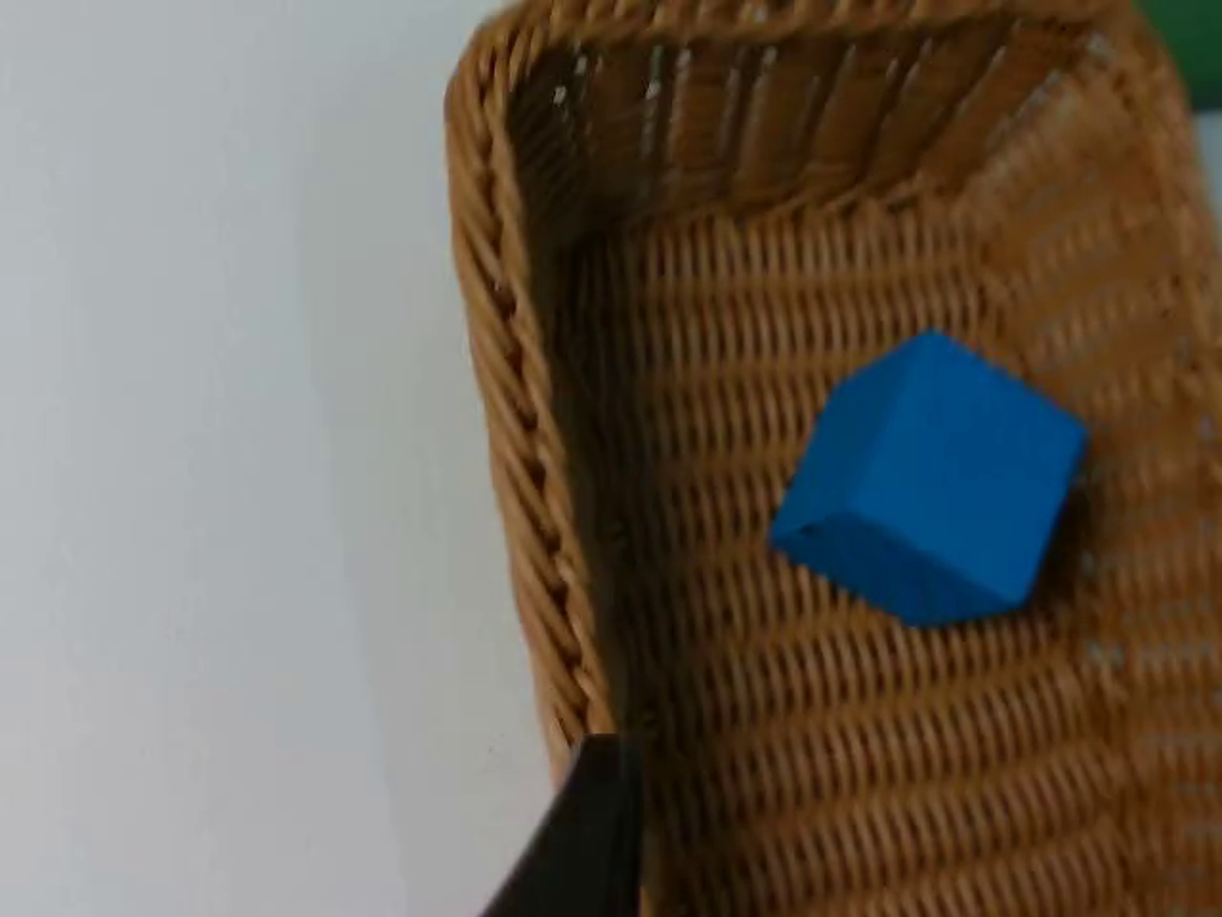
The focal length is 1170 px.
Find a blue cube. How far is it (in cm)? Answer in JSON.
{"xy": [928, 480], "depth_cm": 28.1}
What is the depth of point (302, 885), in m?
0.287
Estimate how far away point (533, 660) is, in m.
0.256
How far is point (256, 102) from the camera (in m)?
0.319
